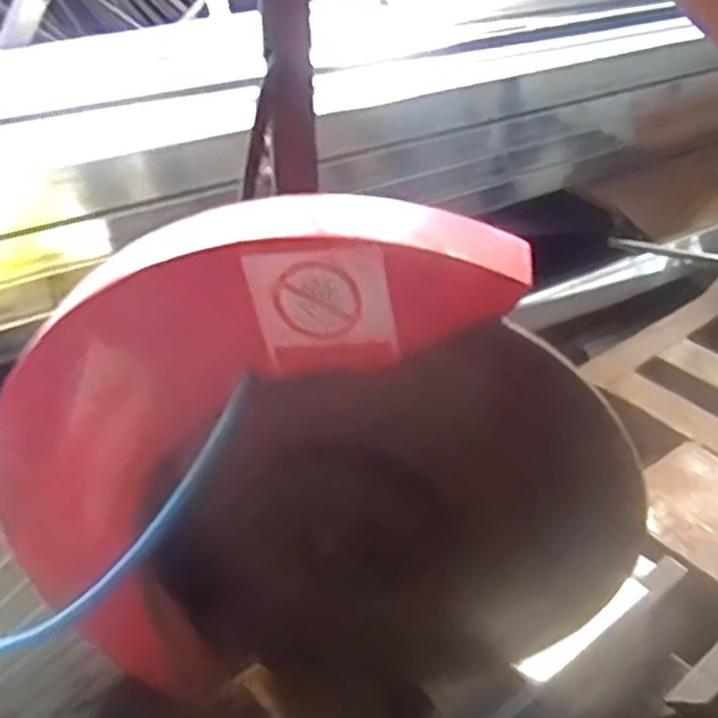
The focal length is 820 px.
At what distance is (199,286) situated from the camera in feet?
1.01

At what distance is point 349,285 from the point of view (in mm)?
298

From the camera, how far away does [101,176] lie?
0.85 m

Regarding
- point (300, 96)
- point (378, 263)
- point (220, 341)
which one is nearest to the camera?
point (378, 263)

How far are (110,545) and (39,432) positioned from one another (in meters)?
0.06

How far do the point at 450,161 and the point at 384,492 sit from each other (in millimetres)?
832

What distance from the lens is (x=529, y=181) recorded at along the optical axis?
1108mm

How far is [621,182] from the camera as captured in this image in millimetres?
1046

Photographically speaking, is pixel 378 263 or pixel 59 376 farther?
pixel 59 376

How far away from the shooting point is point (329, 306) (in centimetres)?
30.4

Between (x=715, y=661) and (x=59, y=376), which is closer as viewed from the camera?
(x=59, y=376)

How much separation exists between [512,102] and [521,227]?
188mm

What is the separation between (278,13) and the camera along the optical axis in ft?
1.17

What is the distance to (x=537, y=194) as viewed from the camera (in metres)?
1.12

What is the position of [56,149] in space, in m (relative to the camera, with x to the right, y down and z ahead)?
(-0.323, -0.228, 0.935)

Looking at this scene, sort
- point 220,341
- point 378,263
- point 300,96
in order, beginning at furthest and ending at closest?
point 300,96, point 220,341, point 378,263

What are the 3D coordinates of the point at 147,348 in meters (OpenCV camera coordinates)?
(-0.080, -0.004, 0.331)

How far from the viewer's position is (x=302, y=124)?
38.3 cm

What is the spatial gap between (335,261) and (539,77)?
0.80 metres

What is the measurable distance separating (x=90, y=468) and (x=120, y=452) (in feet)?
0.05

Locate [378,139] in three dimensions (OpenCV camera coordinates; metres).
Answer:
(0.029, -0.304, 1.135)

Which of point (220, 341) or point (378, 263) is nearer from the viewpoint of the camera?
point (378, 263)

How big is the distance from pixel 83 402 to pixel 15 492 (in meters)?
0.07
